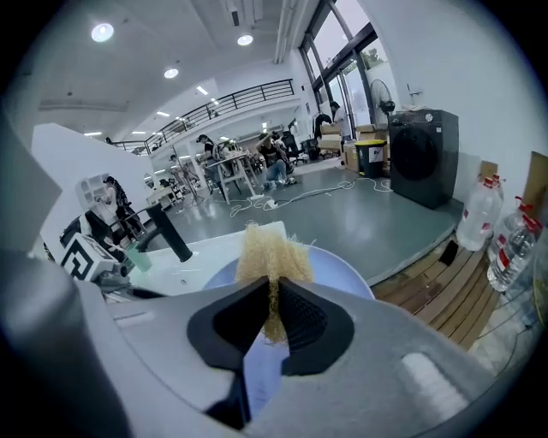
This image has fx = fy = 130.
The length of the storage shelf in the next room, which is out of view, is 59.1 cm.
1. Which is the more distant of point <287, 188> and the fuzzy yellow sponge at <269, 253>? Tell me briefly.
Point <287, 188> lies farther out.
2. As seen in the photo, which lies farther from the camera: point <356, 191> or point <313, 148>? Tell me briefly.
It's point <313, 148>.
3. Say the depth of point <336, 158>. I need it in meters. A rough figure will do. Tell me briefly.
Approximately 3.2 metres.
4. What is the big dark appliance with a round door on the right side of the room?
A front-loading washing machine
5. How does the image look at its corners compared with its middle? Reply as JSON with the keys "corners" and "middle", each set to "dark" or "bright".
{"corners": "dark", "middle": "bright"}
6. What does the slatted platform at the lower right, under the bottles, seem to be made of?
It seems to be made of wood.
7. Distance between the fuzzy yellow sponge at <269, 253> and point <356, 191> please
I need it in meters. A rough figure will do. Tell me briefly.
Around 1.7 metres.
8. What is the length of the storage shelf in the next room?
59.1 cm
